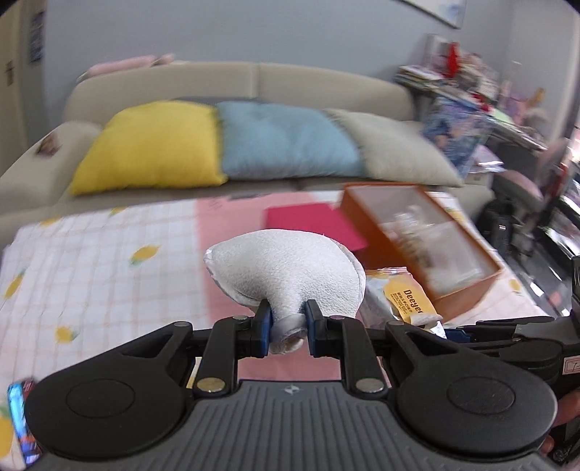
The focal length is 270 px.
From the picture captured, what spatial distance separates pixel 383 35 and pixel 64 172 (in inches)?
72.08

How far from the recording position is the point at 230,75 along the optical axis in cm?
110.5

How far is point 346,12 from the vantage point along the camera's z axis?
3.707 ft

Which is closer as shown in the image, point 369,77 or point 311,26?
point 311,26

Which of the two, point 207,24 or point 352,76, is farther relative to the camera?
point 352,76

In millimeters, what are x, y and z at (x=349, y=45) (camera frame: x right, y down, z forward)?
(350, -1177, 1283)

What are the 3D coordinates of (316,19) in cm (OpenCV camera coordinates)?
(13.8, -125.3, 113.1)

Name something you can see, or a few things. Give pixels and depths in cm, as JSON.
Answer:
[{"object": "white soft pouch", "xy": [286, 268], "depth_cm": 14.8}, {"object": "lemon-print cloth", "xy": [91, 261], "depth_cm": 42.6}]

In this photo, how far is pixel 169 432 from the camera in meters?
0.042

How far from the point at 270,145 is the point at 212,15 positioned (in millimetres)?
1034

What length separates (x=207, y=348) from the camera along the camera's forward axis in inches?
3.05

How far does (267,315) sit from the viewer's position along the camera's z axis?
0.121 meters

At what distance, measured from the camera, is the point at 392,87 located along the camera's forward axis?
1.385 m

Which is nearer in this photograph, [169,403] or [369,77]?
[169,403]

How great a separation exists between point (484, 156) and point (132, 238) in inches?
56.42

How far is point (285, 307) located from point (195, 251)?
40.1 cm

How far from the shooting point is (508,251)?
1.014 meters

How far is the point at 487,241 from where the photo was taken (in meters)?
0.959
